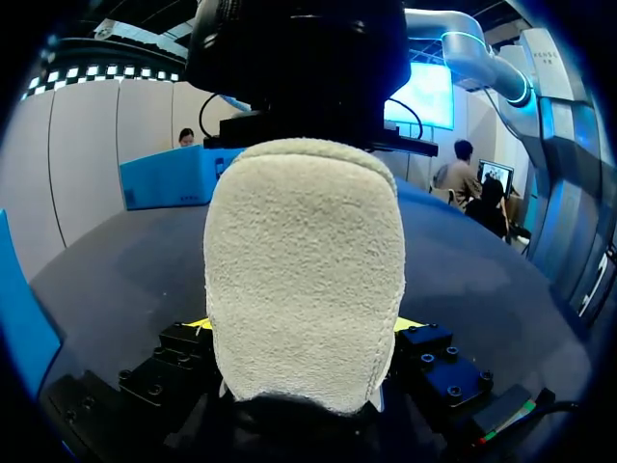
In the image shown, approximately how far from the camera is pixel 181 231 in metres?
0.300

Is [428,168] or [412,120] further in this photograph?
[428,168]

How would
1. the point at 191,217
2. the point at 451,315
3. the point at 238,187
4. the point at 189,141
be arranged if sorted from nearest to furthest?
the point at 238,187 → the point at 451,315 → the point at 191,217 → the point at 189,141

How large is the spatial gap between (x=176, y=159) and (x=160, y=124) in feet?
7.324

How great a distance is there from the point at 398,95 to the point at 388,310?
207.3 centimetres

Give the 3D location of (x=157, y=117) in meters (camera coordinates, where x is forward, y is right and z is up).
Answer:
(1.593, -1.736, 1.388)

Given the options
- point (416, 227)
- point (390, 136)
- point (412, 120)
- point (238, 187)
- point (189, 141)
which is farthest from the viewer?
point (189, 141)

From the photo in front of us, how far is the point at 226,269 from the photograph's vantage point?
0.052 meters

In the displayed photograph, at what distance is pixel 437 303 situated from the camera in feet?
0.513

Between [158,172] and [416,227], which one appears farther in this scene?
[158,172]

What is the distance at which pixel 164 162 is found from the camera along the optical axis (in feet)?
1.226

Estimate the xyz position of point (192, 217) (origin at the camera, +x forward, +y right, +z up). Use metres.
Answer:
(0.357, -0.225, 0.037)

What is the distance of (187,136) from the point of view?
1.749 meters

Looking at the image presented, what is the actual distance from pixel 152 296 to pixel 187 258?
0.075 metres

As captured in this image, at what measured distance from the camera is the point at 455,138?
1.550 m

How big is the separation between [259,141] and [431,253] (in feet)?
0.830

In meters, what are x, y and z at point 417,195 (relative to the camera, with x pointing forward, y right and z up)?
(0.552, 0.342, 0.126)

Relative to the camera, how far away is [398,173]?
2030mm

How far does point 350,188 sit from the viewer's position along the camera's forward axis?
0.048 metres

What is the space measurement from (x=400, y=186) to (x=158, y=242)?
2.332ft

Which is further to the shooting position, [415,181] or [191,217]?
[415,181]

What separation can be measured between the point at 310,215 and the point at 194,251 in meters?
0.244

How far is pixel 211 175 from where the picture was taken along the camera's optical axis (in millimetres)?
444
